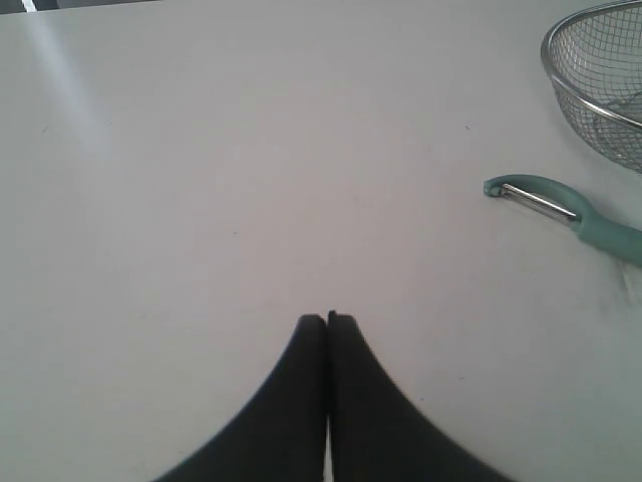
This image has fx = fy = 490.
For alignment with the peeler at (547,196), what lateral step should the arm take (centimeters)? Should be 15.0 centimeters to the right.
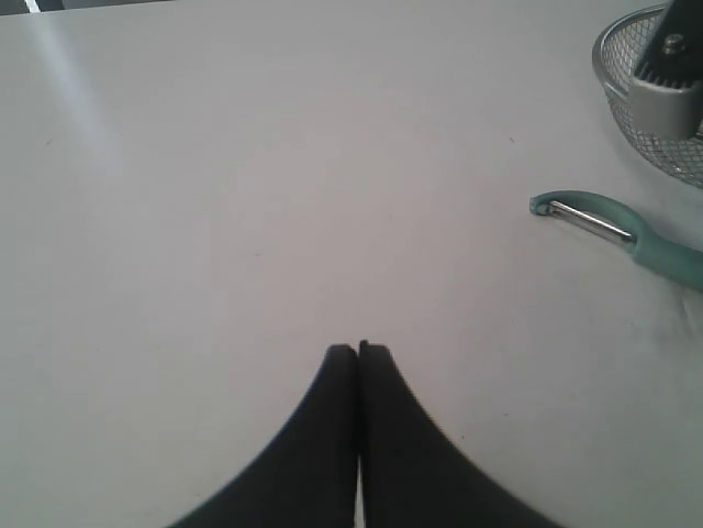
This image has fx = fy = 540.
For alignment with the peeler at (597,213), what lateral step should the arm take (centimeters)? Should be 14.9 centimeters to the right.
